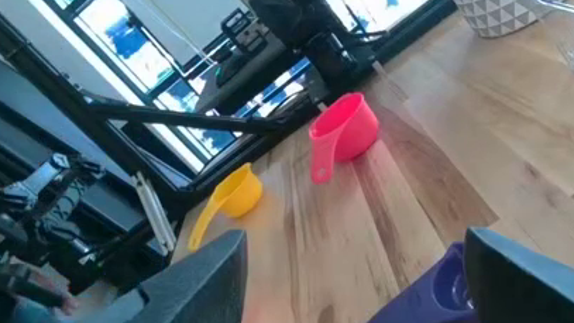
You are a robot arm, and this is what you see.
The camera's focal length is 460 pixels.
how much to nudge the hand left or right for the dark blue handle at x=432, y=303 -> 6.0 cm right
If the end effector travels 8 cm straight along where it's pointed, does it stop short of the dark blue handle at x=432, y=303? (Y/N) -> Y
In the eye-in-hand camera, how far vertically is the dark blue handle at x=432, y=303 from the gripper's approach line? -> 12.1 cm down
